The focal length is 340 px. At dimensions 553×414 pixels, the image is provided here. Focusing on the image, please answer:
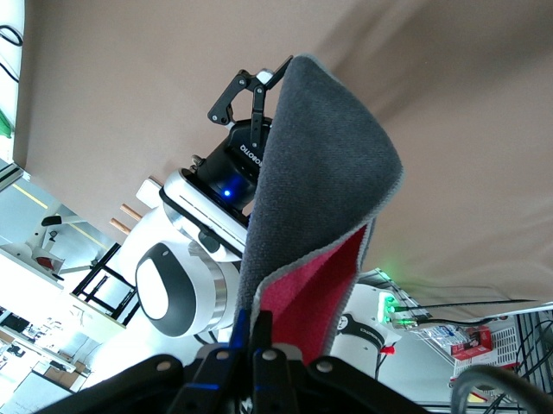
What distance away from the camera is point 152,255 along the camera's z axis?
0.383 meters

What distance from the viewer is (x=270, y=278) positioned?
0.525ft

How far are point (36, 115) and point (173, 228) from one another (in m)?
0.763

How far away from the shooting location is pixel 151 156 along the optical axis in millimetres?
833

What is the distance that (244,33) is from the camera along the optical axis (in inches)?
21.24

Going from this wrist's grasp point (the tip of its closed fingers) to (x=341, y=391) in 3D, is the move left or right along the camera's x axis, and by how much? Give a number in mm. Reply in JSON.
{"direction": "right", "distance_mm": 29}

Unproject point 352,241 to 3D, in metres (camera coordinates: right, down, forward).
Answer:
(0.042, 0.019, 0.193)

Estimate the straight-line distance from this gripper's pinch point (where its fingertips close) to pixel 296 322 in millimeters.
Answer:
22

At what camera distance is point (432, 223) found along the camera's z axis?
672 millimetres

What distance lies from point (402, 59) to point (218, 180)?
1.126ft

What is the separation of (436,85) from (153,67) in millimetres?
512

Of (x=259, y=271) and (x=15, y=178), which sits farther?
(x=15, y=178)

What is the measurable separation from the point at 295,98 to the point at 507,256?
66.0 centimetres

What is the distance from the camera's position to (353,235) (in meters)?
0.191

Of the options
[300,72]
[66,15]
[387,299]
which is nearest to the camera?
[300,72]

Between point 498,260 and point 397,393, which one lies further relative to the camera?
point 498,260

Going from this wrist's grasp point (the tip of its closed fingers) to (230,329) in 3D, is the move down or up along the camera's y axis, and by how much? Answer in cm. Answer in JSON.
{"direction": "down", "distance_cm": 9.8}

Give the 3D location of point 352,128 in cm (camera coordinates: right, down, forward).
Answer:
(4.4, -4.9, 20.2)

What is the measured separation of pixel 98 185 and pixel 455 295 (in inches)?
40.69

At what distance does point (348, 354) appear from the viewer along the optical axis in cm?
77.1

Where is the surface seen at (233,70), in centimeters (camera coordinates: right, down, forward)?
(-8.0, -24.6, 59.2)

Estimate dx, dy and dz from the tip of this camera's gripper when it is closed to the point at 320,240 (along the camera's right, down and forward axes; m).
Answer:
(0.033, -0.043, 0.013)

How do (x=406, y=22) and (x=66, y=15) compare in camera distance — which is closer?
(x=406, y=22)

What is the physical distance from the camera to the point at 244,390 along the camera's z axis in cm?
12.4

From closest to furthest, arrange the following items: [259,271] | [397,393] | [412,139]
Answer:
[397,393]
[259,271]
[412,139]

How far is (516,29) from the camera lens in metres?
0.419
